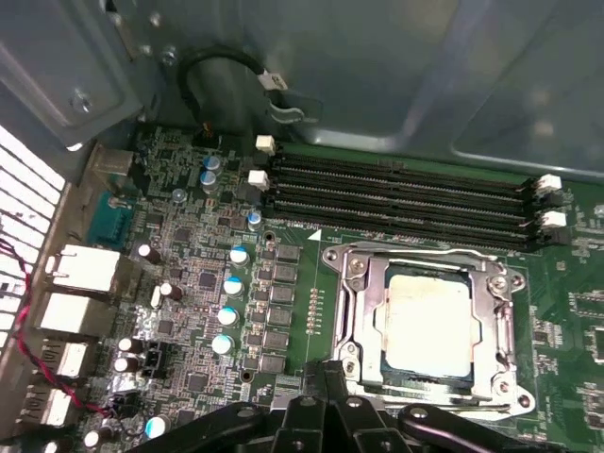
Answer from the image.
Tell me the distance from the camera to pixel [372, 126]. Give it in centimetres. Roughly is fine. Number only.
20
Tell me the distance from the camera to pixel [472, 389]. Give it in centimetres. Roughly is fine. Number only.
17
Tell me the distance from the camera to pixel [545, 17]. Give it in centimetres. Roughly is fine. Number only.
13
Tell me the distance from the camera to pixel [89, 376]. Give it in centimetres. Roughly is fine. Number only.
16
Tell me the distance from the camera to pixel [145, 95]. Give it in centimetres. Roughly is fine. Number only.
16
Tell me the distance from the camera to pixel [106, 390]. Give it in centimetres. Roughly is fine. Number only.
16
What is the distance between the camera and pixel [125, 61] (centimetres)? Roughly is fine. Number only.
14
How far are pixel [125, 61] and pixel [372, 126] from each other (centimetres)? Roughly is fine. Number only.
12
